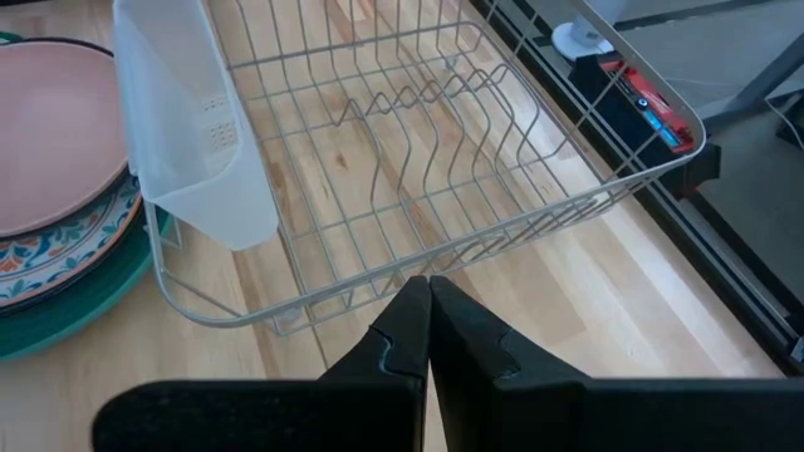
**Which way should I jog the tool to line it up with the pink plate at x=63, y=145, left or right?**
Left, no doubt.

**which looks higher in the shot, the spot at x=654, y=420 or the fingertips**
The fingertips are higher in the shot.

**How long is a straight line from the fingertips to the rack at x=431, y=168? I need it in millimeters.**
Something like 331 millimeters.

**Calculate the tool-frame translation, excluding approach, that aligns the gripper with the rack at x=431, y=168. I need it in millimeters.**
Move 21 millimeters right and 43 millimeters down.

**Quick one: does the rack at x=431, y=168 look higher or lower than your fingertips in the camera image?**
In the camera image, the rack at x=431, y=168 appears higher than the fingertips.

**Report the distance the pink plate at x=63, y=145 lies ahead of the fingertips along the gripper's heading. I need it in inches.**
Approximately 10.2 inches.

